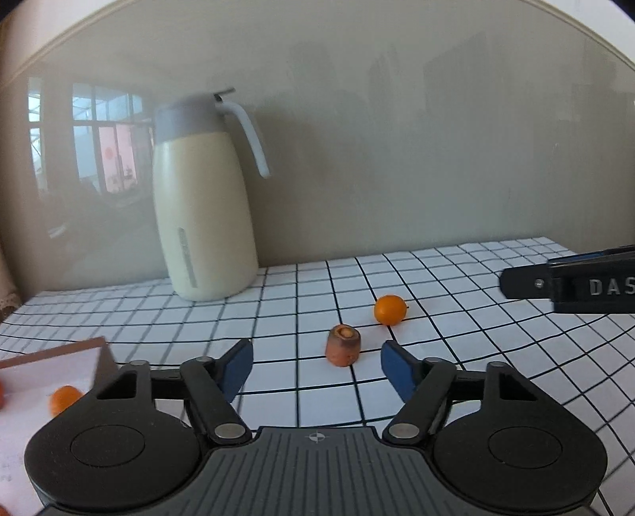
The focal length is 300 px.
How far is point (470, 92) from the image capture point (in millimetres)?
397

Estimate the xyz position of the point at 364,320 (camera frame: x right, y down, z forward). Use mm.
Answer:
(50, 50, 315)

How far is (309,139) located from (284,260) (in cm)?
20.1

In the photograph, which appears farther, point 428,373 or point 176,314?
point 176,314

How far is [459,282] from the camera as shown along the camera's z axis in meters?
0.372

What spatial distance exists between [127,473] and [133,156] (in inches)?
20.29

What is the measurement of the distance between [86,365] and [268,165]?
0.316 meters

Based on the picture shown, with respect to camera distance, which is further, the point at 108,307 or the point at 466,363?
the point at 108,307

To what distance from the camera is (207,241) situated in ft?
1.154

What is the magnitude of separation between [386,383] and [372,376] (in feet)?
0.050

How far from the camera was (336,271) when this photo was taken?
44.0 centimetres

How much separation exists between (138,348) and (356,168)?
399 millimetres

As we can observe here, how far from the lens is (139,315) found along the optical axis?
1.183 ft

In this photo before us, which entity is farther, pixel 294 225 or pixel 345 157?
pixel 294 225

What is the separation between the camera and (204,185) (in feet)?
1.092

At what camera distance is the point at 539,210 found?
1.599ft

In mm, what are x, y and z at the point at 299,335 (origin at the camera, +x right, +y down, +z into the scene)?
(-20, 63, 304)

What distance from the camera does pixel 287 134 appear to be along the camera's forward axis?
418 mm

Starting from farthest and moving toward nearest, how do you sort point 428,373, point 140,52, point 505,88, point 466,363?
point 505,88
point 140,52
point 466,363
point 428,373

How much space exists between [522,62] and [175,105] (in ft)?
2.036

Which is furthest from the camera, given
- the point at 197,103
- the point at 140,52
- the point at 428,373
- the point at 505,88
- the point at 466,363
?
the point at 505,88

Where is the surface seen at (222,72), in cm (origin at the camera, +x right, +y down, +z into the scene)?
(-14.9, -31.5, 36.9)

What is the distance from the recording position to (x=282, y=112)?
1.322ft
